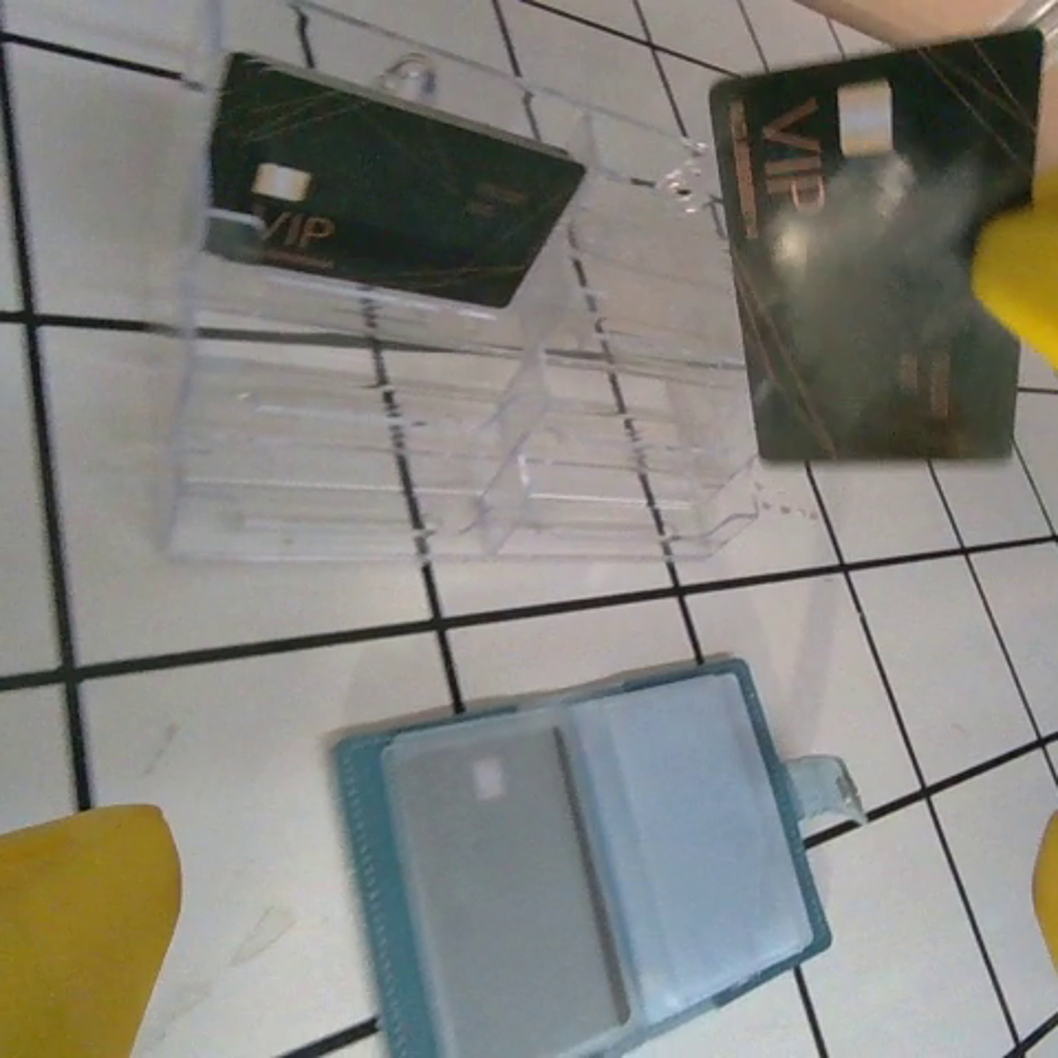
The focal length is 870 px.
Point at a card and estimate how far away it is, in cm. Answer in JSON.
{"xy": [867, 166], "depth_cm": 15.3}
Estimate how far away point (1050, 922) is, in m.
0.092
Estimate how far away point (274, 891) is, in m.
0.216
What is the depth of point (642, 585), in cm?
32.0
